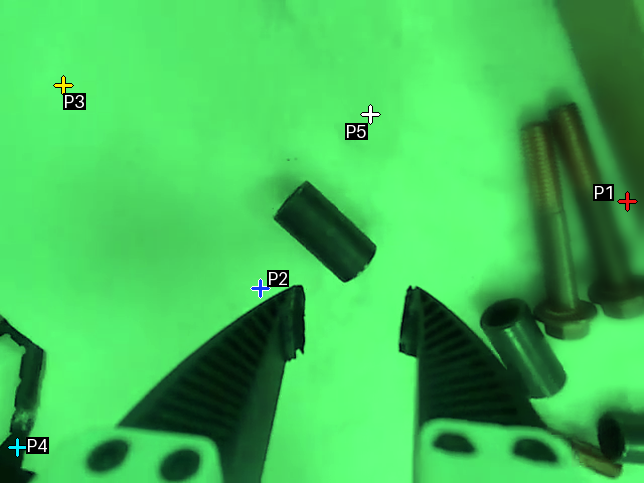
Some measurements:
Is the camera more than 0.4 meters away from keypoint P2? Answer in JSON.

{"answer": false}

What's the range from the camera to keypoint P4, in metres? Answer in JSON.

{"answer_m": 0.192}

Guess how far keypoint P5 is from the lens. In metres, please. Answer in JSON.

{"answer_m": 0.153}

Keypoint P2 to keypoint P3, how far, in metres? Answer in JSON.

{"answer_m": 0.095}

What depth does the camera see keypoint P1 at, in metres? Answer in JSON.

{"answer_m": 0.164}

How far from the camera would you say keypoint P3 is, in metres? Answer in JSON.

{"answer_m": 0.150}

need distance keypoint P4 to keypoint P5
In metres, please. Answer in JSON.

{"answer_m": 0.201}

